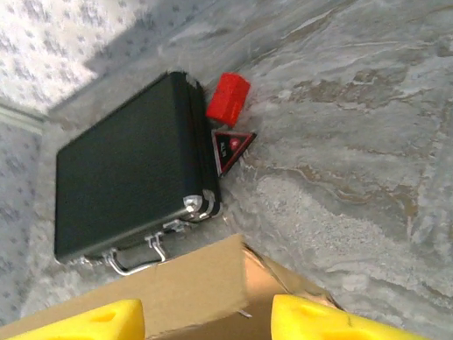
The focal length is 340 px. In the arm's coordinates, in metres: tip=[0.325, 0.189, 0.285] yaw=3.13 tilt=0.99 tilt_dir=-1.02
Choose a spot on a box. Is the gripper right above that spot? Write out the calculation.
Box: at (206, 300)
Going straight down, the gripper lands at: (406, 306)
Error right in the picture ≈ -0.026 m
Error up in the picture ≈ 0.004 m
Picture right, in the arm's axes = (cos(yaw), sin(yaw)) = (cos(3.13), sin(3.13)) = (-1.000, 0.012)
Picture up, in the arm's axes = (-sin(yaw), cos(yaw)) = (-0.012, -1.000)
Move = error right × picture right + error up × picture up = -0.026 × (-1.000, 0.012) + 0.004 × (-0.012, -1.000) = (0.026, -0.004) m
Goal = tip + move = (0.325, 0.189) + (0.026, -0.004) = (0.351, 0.185) m
Distance to move = √(0.026² + (-0.004)²) = 0.026 m
Lined up (within 0.02 m)? 0.026 ≥ 0.02, so no
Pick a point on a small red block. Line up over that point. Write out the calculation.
Small red block: at (230, 96)
Going straight down, the gripper lands at: (406, 306)
Error right in the picture ≈ -0.144 m
Error up in the picture ≈ 0.249 m
Picture right, in the arm's axes = (cos(yaw), sin(yaw)) = (cos(3.13), sin(3.13)) = (-1.000, 0.012)
Picture up, in the arm's axes = (-sin(yaw), cos(yaw)) = (-0.012, -1.000)
Move = error right × picture right + error up × picture up = -0.144 × (-1.000, 0.012) + 0.249 × (-0.012, -1.000) = (0.141, -0.251) m
Goal = tip + move = (0.325, 0.189) + (0.141, -0.251) = (0.466, -0.062) m
Distance to move = √(0.141² + (-0.251)²) = 0.288 m
Lined up before moving (within 0.02 m)? 0.288 ≥ 0.02, so no
